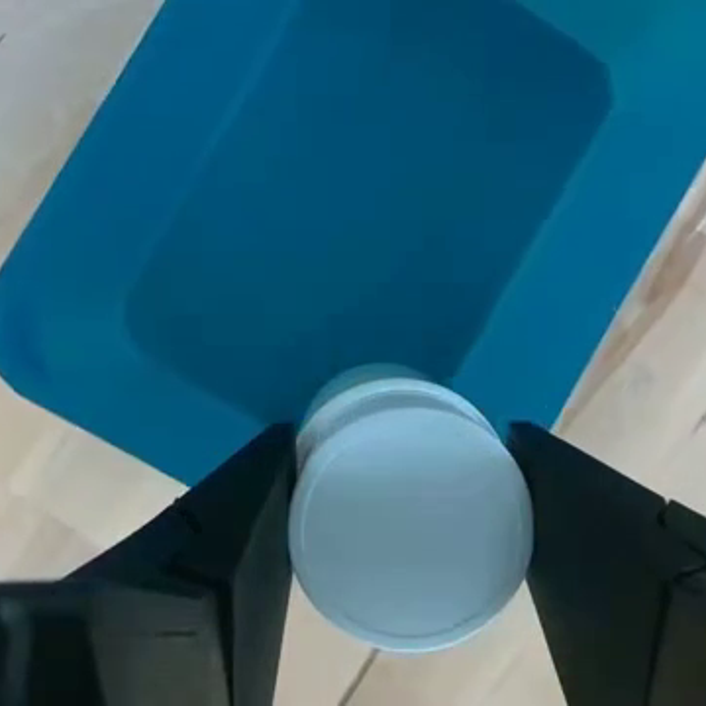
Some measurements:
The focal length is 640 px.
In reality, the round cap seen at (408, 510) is 0.034 metres wide.
